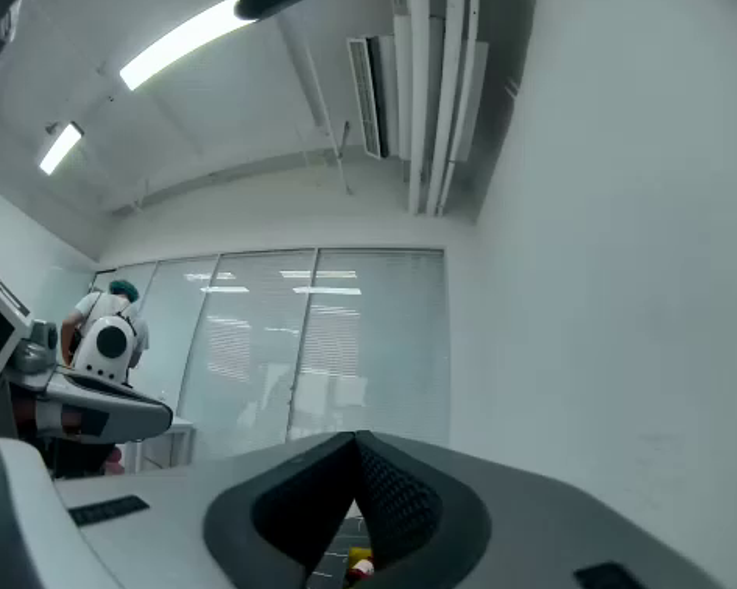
1. I'm wondering how far the point at (327, 268) is from the point at (159, 296).
[1] 2.10 m
[2] 0.50 m
[3] 0.24 m
[4] 1.02 m
[1]
2. Estimate how far from the lens the point at (158, 287) is.
[1] 1.44 m
[2] 2.27 m
[3] 0.92 m
[2]
3. At what distance from the camera does the point at (327, 268) appear?
[1] 1.19 m
[2] 3.57 m
[3] 2.06 m
[3]
4. Which is closer: the point at (295, 276), the point at (243, 407)?
[1] the point at (295, 276)
[2] the point at (243, 407)
[2]
